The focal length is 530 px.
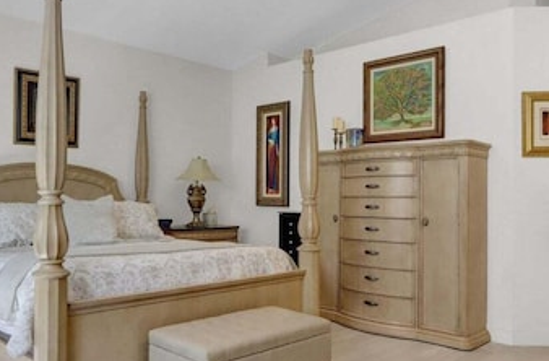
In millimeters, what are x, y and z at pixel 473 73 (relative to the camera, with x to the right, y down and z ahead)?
(1599, -860, 4456)

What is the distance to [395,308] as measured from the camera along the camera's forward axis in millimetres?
4264

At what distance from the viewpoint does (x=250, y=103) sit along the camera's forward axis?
614 centimetres

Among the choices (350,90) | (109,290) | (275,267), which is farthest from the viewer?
(350,90)

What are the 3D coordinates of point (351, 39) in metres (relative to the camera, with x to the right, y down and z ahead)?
(0.80, -1.49, 5.72)

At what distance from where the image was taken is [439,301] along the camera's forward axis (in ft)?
13.3

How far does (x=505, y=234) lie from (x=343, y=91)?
6.51 ft

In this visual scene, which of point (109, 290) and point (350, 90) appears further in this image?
point (350, 90)

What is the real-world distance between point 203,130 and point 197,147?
21 centimetres

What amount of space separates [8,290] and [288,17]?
3774mm

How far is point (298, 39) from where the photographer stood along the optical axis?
18.9 feet

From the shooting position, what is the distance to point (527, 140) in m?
4.22

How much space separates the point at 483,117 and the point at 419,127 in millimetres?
526

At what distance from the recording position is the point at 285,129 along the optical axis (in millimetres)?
5784

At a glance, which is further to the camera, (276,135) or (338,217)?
(276,135)

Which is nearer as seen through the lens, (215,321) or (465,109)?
(215,321)

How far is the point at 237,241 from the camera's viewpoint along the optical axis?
5926 mm

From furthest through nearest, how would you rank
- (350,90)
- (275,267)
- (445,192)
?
(350,90)
(445,192)
(275,267)

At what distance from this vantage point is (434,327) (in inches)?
160

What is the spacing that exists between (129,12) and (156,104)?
111 cm

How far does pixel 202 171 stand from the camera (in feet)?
18.1

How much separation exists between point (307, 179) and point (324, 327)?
3.33ft

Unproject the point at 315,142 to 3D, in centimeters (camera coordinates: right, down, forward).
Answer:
(27, -26, 362)
